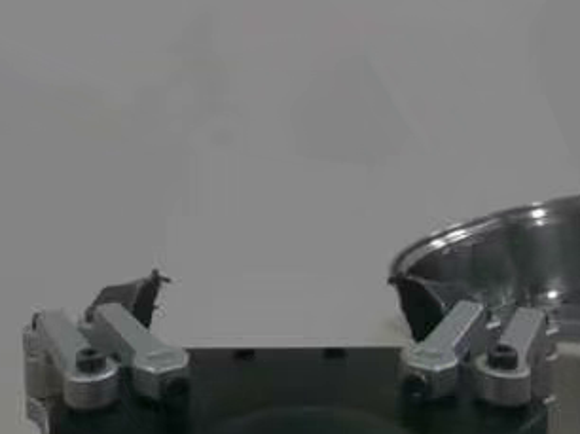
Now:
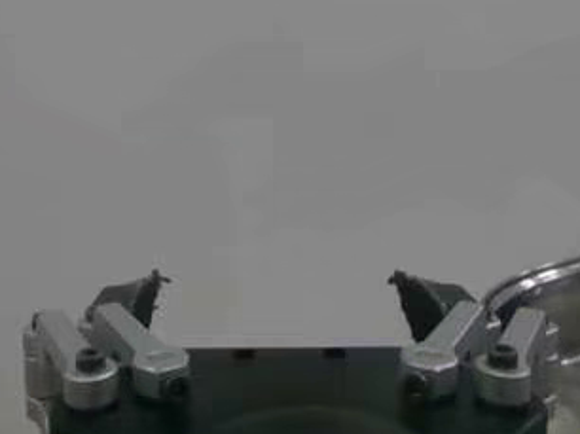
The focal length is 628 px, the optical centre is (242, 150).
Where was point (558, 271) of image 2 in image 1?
[465, 231]
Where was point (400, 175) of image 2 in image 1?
[319, 147]
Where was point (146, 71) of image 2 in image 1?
[61, 46]
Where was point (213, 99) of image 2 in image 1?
[131, 75]
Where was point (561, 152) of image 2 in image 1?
[470, 121]
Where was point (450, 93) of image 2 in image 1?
[365, 66]
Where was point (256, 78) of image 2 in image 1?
[175, 53]
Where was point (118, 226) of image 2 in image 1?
[36, 207]
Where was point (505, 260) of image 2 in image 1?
[419, 227]
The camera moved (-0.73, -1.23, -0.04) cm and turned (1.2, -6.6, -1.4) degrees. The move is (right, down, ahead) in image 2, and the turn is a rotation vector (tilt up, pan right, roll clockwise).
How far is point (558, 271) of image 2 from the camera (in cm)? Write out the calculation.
Same point in image 1: (465, 231)
Lens distortion: small
Without the rotation = (465, 231) rotated by (-1.2, 6.6, 1.4) degrees = (549, 255)
Disparity in y = 255 - 271 = -16 px
Pixels from centre = 255 - 150 = 105 px
Depth = (focal length * move down - pixels from centre * move ahead) / disparity = (628 * (-1.23) - 105 * (-0.04)) / (-16) = (-772.44 - (-4.2)) / (-16) = -768.24 / (-16) = 48.0 cm
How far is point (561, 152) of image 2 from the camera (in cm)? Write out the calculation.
Same point in image 1: (470, 121)
Lens distortion: small
Without the rotation = (470, 121) rotated by (-1.2, 6.6, 1.4) degrees = (556, 140)
Disparity in y = 140 - 152 = -12 px
Pixels from centre = 140 - 150 = -10 px
Depth = (focal length * move down - pixels from centre * move ahead) / disparity = (628 * (-1.23) - (-10) * (-0.04)) / (-12) = (-772.44 - 0.4) / (-12) = -772.84 / (-12) = 64.4 cm
